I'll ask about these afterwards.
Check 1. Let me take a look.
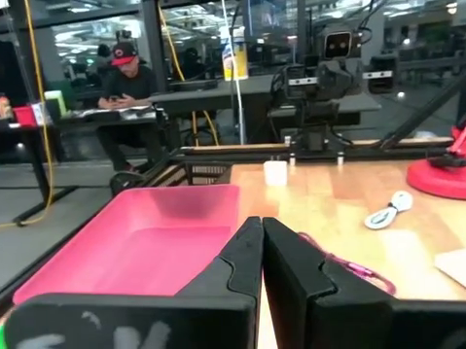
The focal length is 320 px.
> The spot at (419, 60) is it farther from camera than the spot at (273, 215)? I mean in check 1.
Yes.
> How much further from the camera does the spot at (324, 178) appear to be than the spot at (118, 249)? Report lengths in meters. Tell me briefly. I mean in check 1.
By about 0.21 metres.
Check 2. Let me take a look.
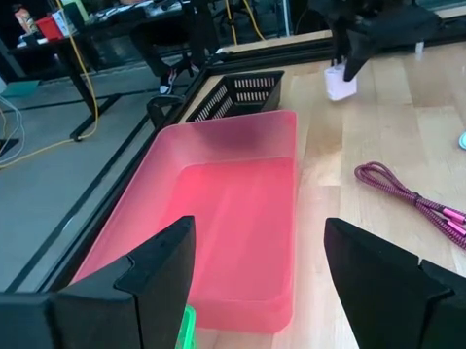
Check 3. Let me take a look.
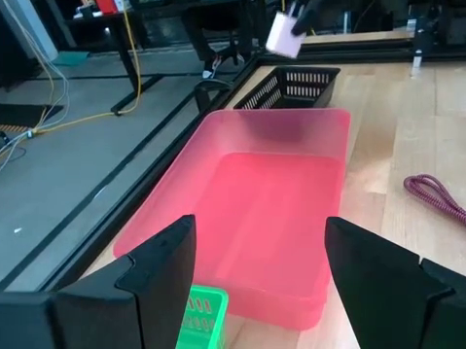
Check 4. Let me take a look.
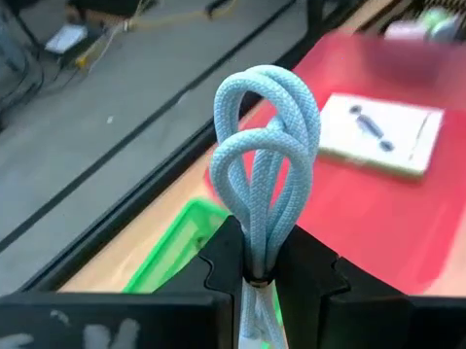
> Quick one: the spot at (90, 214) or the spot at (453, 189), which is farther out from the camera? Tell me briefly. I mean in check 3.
The spot at (90, 214), I'd say.
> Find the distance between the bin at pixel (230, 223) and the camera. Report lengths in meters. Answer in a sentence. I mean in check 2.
It's 0.36 metres away.
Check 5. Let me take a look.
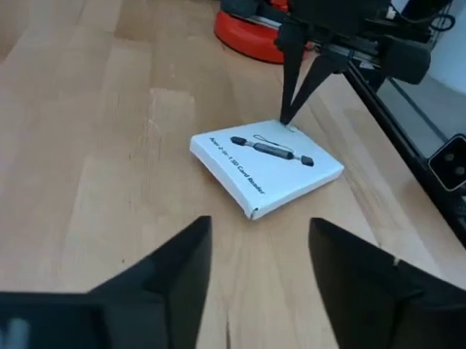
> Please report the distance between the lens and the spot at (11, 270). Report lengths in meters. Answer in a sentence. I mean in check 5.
The depth is 0.18 metres.
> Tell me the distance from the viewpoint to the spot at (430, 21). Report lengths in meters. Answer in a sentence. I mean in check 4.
The spot at (430, 21) sits about 0.40 metres away.
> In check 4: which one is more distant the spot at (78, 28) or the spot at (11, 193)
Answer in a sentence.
I think the spot at (78, 28).
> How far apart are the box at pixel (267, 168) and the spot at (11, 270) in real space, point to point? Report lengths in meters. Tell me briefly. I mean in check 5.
Somewhere around 0.19 metres.
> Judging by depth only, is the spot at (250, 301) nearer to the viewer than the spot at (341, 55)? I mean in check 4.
Yes.
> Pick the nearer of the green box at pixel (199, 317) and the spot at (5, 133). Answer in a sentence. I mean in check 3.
The green box at pixel (199, 317) is nearer the lens.
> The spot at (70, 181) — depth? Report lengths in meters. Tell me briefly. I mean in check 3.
Somewhere near 2.01 metres.
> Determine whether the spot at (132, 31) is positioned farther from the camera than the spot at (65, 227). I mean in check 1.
Yes.
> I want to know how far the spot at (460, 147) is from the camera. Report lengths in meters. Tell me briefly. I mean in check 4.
Roughly 0.32 metres from the viewpoint.
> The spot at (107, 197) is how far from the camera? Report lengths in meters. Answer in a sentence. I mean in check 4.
Its depth is about 1.54 metres.
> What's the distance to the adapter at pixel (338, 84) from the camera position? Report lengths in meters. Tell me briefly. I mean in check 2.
Estimated at 0.48 metres.
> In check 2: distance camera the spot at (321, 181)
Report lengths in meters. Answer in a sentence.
It's roughly 0.38 metres from the lens.
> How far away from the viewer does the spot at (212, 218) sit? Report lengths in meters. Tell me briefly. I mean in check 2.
About 0.38 metres.
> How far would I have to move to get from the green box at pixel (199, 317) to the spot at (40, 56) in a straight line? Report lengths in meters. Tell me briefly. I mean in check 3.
Just about 4.56 metres.
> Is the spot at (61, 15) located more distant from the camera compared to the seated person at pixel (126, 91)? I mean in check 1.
Yes.
